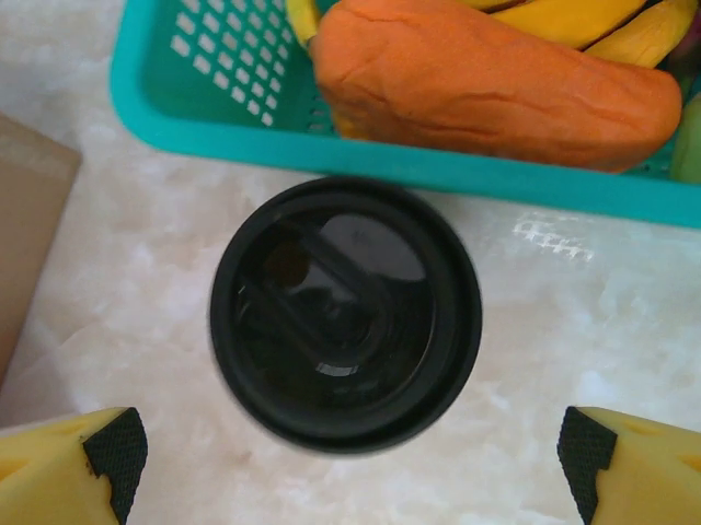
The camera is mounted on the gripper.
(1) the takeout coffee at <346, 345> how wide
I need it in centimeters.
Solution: 8.1 centimeters.
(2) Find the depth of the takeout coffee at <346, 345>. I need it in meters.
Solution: 0.124 meters.
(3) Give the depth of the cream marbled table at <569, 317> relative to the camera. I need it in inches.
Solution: 8.9 inches.
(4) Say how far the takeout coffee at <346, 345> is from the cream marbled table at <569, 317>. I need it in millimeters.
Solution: 156 millimeters.
